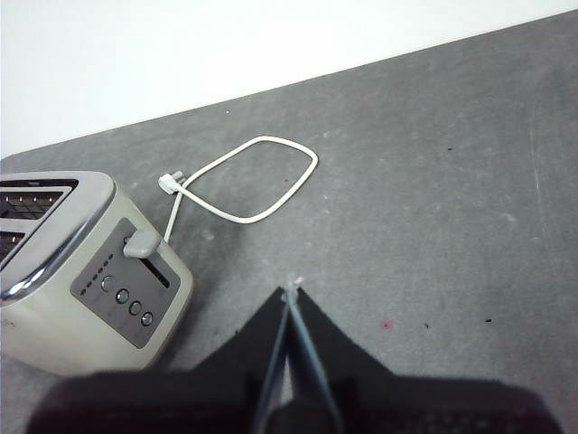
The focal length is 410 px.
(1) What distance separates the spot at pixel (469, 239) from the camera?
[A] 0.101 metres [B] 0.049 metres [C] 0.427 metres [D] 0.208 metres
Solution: [C]
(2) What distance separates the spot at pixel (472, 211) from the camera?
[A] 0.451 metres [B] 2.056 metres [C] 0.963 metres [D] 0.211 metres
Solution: [A]
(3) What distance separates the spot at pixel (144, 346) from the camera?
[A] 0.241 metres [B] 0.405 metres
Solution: [B]
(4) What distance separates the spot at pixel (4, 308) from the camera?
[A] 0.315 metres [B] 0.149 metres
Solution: [A]
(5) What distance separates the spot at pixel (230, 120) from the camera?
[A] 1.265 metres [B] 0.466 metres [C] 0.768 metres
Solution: [C]
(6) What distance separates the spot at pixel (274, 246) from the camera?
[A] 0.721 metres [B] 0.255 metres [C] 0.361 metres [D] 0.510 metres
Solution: [D]
